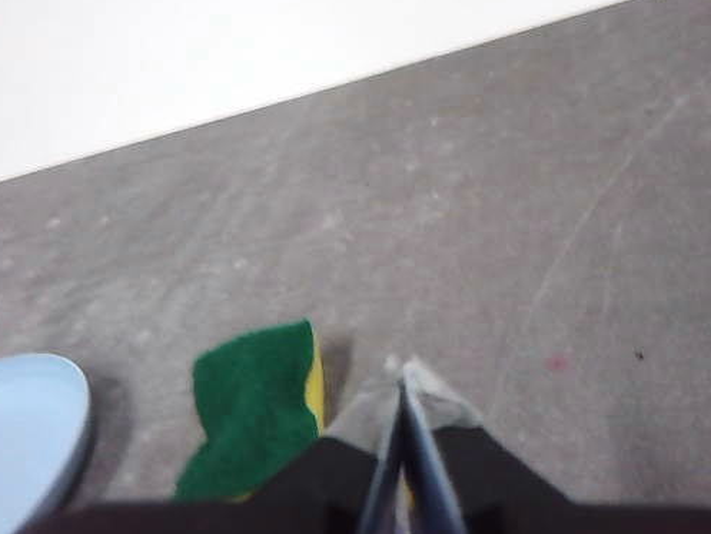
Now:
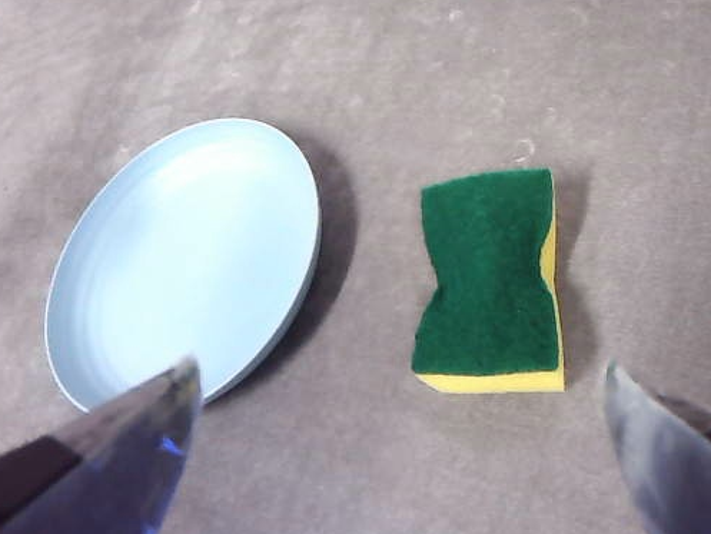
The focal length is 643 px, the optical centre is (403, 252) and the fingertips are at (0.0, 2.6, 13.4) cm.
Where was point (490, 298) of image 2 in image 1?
[254, 422]
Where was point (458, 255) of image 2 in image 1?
[224, 397]
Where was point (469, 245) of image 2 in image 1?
[236, 386]
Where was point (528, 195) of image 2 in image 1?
[291, 341]
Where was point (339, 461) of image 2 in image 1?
out of view
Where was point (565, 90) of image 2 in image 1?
[330, 291]
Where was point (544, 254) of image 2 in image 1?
[308, 385]
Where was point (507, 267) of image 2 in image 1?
[271, 398]
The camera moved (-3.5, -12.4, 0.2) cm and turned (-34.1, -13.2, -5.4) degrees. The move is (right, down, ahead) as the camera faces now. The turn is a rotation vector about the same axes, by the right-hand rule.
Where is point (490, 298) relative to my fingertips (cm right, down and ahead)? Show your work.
Match in image 1: (254, 422)
Lens distortion: small
Corrected for the turn = (254, 422) rotated by (34.1, 13.2, 5.4) degrees = (410, 18)
Parallax in y = 18 - 298 = -280 px
Pixels from centre = 18 - 252 = -234 px
Depth = (focal length * move down - pixels from centre * move ahead) / parallax = (643 * (-12.4) - (-234) * 0.2) / (-280) = (-7973.2 - (-46.8)) / (-280) = -7926.4 / (-280) = 28.3 cm
Right of the camera = (x - centre x) * depth / focal length = (490 - 403) * 28.3 / 643 = 3.8 cm
Down from the camera = (y - centre y) * depth / focal length = (298 - 252) * 28.3 / 643 = 2.0 cm
Offset = (right, down, depth) - fingertips = (3.8, 2.0, 28.3) - (0.0, 2.6, 13.4) = (3.8, -0.6, 14.9) cm
Between the fingers? no
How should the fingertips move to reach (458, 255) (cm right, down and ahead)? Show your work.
Match in image 1: (224, 397)
Lens distortion: small
Corrected for the turn = (224, 397) rotated by (34.1, 13.2, 5.4) degrees = (381, -10)
Parallax in y = -10 - 255 = -265 px
Pixels from centre = -10 - 252 = -262 px
Depth = (focal length * move down - pixels from centre * move ahead) / parallax = (643 * (-12.4) - (-262) * 0.2) / (-265) = (-7973.2 - (-52.4)) / (-265) = -7920.8 / (-265) = 29.9 cm
Right of the camera = (x - centre x) * depth / focal length = (458 - 403) * 29.9 / 643 = 2.6 cm
Down from the camera = (y - centre y) * depth / focal length = (255 - 252) * 29.9 / 643 = 0.1 cm
Offset = (right, down, depth) - fingertips = (2.6, 0.1, 29.9) - (0.0, 2.6, 13.4) = (2.6, -2.5, 16.5) cm
Between the fingers? no
